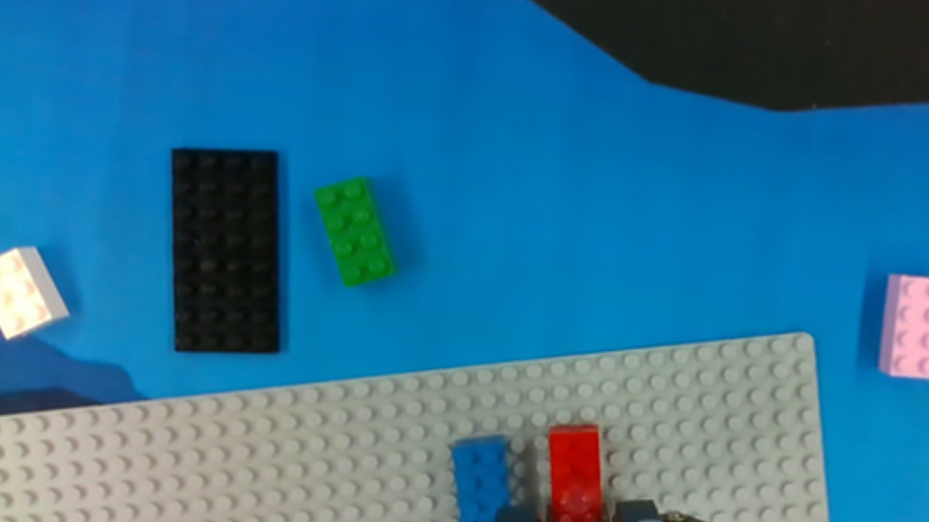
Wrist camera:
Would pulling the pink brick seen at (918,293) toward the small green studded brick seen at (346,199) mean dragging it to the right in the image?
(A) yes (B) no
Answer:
(B)
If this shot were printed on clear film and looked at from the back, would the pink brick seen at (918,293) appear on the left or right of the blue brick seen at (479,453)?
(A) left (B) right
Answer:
(A)
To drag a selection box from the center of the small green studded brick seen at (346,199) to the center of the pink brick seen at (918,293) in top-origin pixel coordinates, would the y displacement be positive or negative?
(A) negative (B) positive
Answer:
(B)
